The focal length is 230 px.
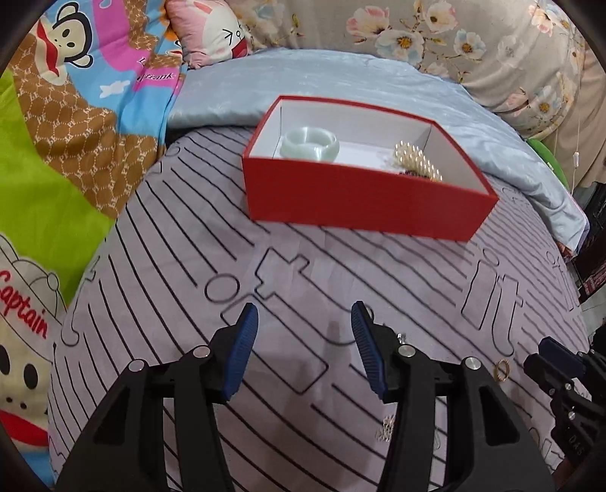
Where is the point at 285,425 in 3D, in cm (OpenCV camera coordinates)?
(-1.0, 10.7, 10.8)

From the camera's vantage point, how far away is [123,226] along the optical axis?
0.608ft

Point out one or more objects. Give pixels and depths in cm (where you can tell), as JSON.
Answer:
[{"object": "cartoon blanket", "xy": [68, 125]}, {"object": "red box", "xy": [363, 197], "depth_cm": 17.5}, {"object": "pale green bangle", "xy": [309, 145]}]

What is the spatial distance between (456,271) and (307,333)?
0.487 ft

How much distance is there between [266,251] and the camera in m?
0.19

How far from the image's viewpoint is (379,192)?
0.17 m

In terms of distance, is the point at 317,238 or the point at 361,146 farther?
the point at 361,146

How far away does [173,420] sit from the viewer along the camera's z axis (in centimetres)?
9.9

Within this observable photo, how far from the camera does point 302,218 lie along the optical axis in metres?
0.20

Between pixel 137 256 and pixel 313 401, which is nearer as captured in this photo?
pixel 313 401

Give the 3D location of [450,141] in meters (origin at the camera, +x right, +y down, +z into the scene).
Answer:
(0.189, -0.134, 0.234)

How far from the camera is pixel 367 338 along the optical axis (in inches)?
3.50

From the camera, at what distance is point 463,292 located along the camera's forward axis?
170 millimetres

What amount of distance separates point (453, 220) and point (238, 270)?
194mm

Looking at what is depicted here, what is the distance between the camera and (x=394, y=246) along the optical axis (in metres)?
0.20

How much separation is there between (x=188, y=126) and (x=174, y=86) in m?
0.15

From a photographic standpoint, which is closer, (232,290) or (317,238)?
(232,290)

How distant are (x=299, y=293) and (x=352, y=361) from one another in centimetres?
6.1
